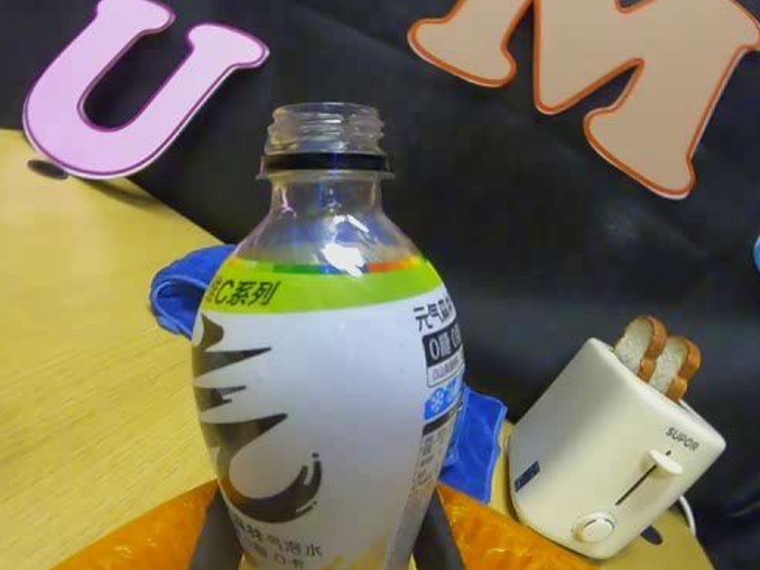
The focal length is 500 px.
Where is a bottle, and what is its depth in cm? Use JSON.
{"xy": [329, 360], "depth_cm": 8.9}
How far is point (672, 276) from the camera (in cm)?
50.7
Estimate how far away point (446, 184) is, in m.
0.542
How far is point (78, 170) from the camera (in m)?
0.591
